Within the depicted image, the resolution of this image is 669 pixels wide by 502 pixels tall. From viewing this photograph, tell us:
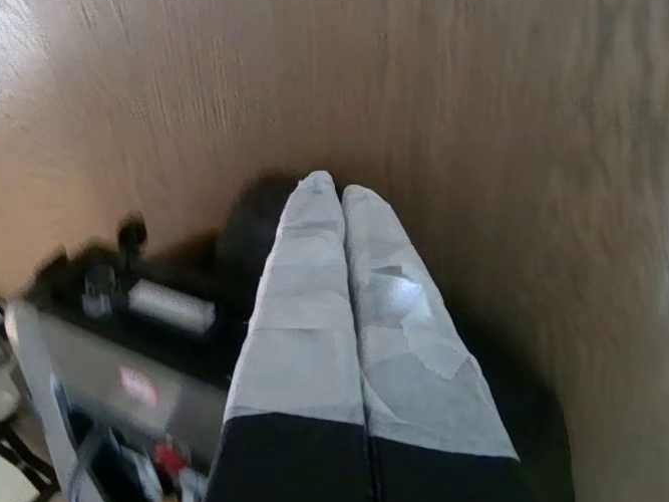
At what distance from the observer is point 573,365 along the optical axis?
574 mm

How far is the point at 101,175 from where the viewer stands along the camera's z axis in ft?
2.457

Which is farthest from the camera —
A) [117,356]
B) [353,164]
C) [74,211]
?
[74,211]

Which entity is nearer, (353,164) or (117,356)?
(117,356)

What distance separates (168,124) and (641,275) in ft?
1.443

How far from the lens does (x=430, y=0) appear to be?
43.3 centimetres

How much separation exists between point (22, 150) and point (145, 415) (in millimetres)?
504

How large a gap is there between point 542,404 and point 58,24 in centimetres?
57.2

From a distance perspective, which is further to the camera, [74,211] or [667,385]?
[74,211]

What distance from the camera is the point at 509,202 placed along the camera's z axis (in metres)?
0.504

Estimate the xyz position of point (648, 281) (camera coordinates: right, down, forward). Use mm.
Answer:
(226, 22, 490)

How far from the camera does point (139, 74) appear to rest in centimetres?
61.0

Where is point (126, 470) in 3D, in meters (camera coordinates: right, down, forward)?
(-0.223, 0.234, 0.678)

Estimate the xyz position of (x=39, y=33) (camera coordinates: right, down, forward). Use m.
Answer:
(-0.308, -0.227, 0.642)

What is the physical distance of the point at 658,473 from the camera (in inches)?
23.74

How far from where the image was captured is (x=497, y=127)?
0.469m

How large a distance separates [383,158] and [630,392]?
0.283 meters

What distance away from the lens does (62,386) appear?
1.707 ft

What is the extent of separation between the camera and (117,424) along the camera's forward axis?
1.634 feet

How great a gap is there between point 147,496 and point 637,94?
59.8 centimetres

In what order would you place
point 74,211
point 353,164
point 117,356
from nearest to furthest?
point 117,356 < point 353,164 < point 74,211

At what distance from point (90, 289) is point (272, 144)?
217 millimetres
